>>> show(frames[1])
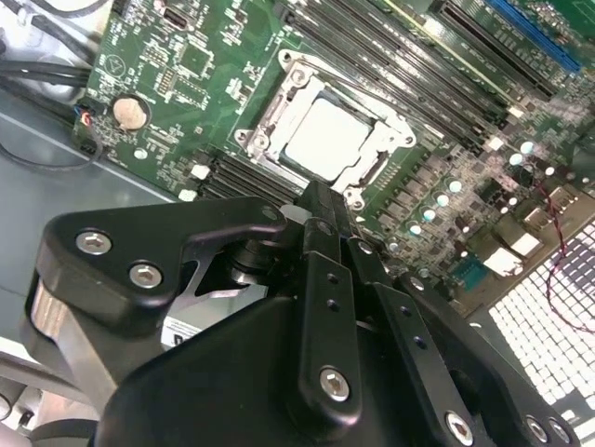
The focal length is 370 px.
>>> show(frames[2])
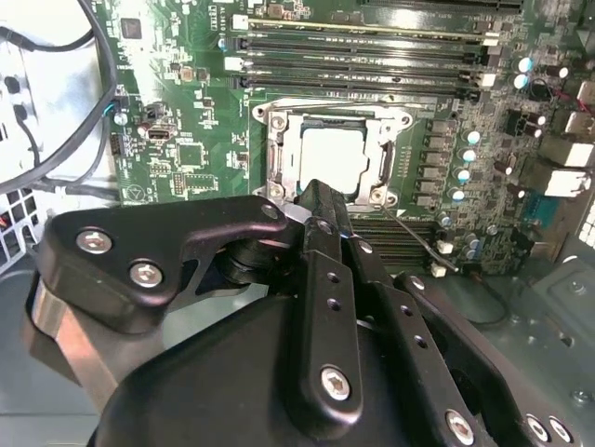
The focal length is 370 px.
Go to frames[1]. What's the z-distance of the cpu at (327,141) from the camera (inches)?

9.3 inches.

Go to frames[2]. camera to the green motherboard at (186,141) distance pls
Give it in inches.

9.6 inches.

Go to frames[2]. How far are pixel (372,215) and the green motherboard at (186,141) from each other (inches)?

5.6 inches.

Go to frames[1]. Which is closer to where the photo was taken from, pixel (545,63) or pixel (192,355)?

Pixel (192,355).

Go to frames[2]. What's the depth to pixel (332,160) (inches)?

9.6 inches.

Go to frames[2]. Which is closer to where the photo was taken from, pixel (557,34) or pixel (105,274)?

Pixel (105,274).

